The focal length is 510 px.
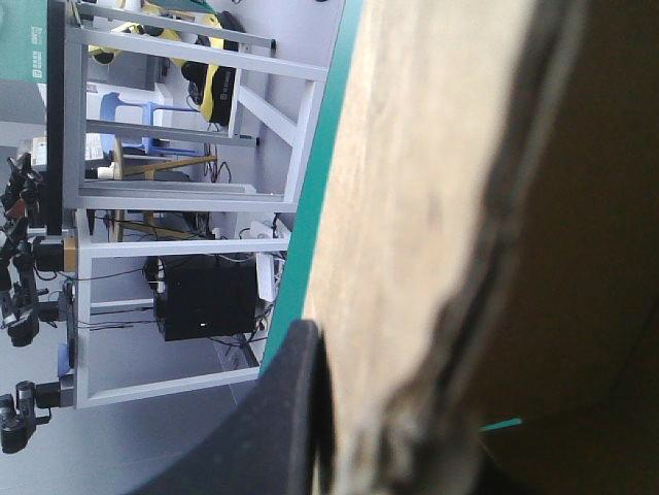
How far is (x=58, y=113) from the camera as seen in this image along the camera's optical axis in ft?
6.00

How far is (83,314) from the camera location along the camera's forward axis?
2246 millimetres

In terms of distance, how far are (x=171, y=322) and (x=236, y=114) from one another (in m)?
1.66

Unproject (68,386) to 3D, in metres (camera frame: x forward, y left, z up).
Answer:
(2.311, 1.156, -0.738)

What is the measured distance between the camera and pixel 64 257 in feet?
6.92

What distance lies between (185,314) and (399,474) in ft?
9.55

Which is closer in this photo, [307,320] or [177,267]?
[307,320]

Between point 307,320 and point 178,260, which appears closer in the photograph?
point 307,320

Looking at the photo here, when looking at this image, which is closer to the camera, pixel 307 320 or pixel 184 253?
pixel 307 320

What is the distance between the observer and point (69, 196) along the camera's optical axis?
2.03m

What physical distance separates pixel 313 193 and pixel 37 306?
218.7 cm

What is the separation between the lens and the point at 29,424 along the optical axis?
2.13m

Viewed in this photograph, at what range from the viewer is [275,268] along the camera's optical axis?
9.059 feet

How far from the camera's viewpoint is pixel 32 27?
2.01m

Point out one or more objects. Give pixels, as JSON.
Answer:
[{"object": "board", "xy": [432, 206]}]

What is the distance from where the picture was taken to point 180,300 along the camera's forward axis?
2786mm

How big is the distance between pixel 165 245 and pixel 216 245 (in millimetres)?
256

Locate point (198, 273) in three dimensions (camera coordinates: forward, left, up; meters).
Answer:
(2.786, 0.697, -0.283)
